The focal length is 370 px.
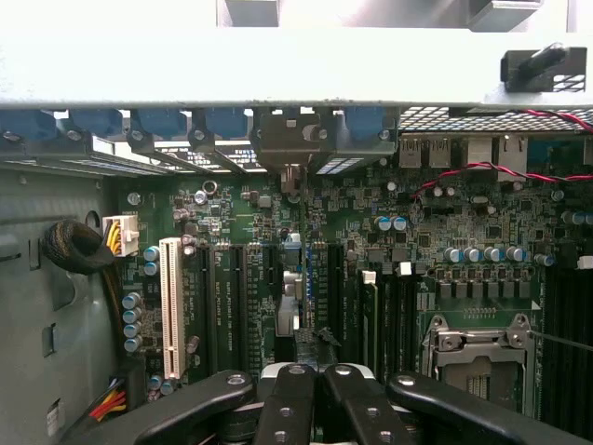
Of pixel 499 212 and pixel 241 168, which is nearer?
pixel 241 168

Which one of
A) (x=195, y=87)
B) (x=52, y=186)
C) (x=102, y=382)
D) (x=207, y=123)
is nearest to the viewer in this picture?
(x=195, y=87)

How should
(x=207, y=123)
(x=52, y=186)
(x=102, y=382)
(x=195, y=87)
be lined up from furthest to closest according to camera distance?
(x=102, y=382), (x=52, y=186), (x=207, y=123), (x=195, y=87)

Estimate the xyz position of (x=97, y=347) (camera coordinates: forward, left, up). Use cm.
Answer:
(21.4, 11.8, -7.4)

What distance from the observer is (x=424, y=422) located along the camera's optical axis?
3.66 inches

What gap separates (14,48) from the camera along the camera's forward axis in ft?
0.25

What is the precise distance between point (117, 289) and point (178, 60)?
18.9 centimetres

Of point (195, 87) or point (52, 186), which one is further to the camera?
point (52, 186)

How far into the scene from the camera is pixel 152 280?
230mm

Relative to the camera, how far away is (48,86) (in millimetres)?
78

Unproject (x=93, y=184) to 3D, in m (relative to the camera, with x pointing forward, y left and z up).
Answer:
(0.214, 0.119, 0.022)

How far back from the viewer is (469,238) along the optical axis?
0.773ft

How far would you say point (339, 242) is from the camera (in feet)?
0.77

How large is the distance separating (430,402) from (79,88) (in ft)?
0.36

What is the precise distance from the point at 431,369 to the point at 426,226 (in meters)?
0.09

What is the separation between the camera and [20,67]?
0.08 m

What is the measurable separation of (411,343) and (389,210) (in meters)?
0.09

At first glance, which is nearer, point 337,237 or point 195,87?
point 195,87

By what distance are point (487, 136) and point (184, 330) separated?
0.21m

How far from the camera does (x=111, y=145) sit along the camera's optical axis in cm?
13.4

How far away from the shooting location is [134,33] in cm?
7.8

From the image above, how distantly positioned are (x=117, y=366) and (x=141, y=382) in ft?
0.07

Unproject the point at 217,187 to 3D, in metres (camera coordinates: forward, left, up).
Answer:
(0.230, 0.050, 0.022)
